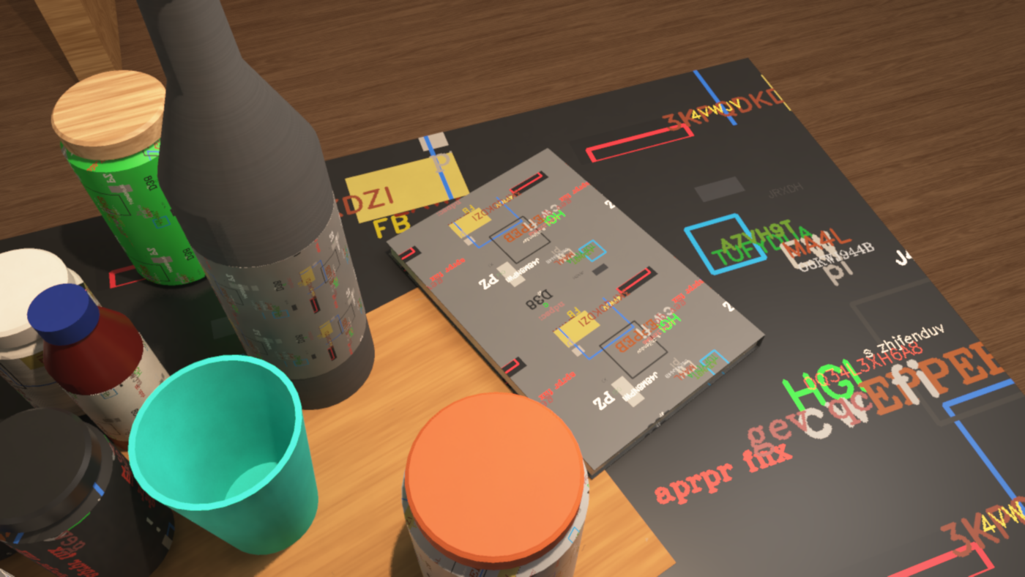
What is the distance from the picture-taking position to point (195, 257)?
1.794 ft

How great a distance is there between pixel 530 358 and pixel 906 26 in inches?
69.60

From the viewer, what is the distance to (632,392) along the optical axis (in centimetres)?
50.0

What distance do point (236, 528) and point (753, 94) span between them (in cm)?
53.1

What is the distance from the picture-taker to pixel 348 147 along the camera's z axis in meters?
1.65

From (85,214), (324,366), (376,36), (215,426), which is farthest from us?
(376,36)

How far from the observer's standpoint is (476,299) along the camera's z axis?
541 mm

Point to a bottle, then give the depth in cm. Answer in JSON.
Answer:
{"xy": [95, 357], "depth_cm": 42.0}

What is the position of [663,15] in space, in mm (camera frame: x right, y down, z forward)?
(359, -648, 1902)

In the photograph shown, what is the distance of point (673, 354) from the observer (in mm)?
516

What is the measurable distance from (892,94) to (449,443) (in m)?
1.69

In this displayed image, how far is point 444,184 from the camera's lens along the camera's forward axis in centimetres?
62.4

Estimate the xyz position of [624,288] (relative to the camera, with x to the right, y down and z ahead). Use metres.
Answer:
(0.076, 0.000, 0.546)

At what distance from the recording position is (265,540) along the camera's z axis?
0.43 metres

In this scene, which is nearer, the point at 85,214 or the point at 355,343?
the point at 355,343

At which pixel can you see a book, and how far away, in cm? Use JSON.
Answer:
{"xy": [575, 304], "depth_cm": 53.8}

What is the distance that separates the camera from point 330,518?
1.536 feet

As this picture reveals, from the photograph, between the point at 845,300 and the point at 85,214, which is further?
the point at 85,214

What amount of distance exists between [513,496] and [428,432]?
0.166 ft
